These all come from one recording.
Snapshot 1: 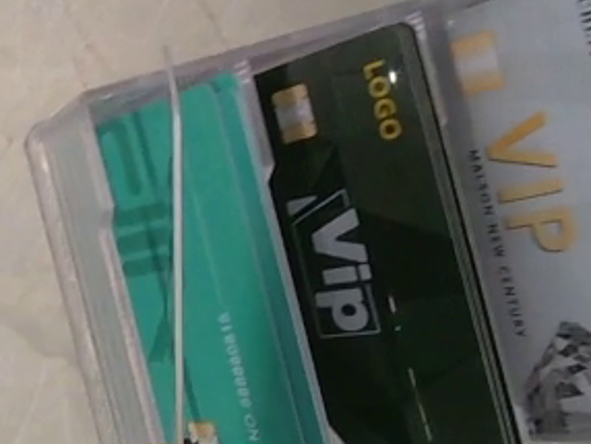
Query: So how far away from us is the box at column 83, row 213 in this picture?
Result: 0.172m
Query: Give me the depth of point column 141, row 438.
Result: 0.181m
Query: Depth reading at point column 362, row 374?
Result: 0.170m
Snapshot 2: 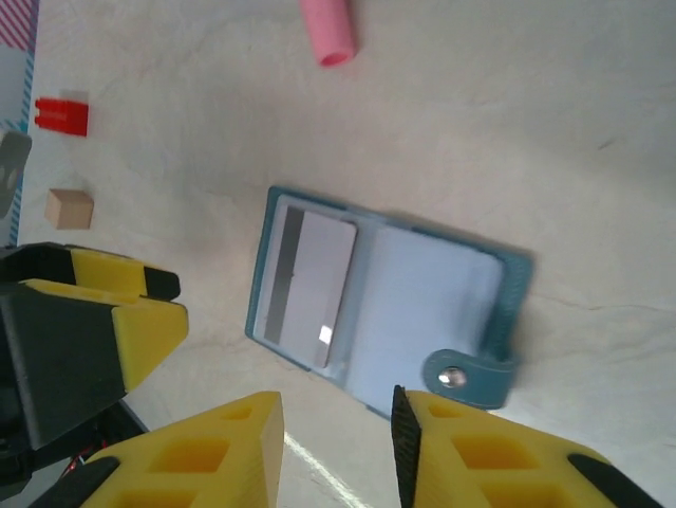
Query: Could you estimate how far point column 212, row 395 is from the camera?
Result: 0.316m
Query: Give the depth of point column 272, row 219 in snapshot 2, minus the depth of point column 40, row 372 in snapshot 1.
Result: 0.060m
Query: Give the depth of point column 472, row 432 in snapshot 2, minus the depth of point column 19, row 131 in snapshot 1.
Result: -0.128m
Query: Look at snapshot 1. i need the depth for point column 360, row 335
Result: 0.169m
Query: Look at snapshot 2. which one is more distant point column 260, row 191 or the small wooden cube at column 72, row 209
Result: the small wooden cube at column 72, row 209
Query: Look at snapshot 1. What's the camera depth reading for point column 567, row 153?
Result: 0.159m
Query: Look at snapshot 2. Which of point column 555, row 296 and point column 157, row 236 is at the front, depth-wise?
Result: point column 555, row 296
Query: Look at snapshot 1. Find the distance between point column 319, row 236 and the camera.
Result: 0.171m
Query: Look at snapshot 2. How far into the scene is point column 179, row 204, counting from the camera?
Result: 0.325m
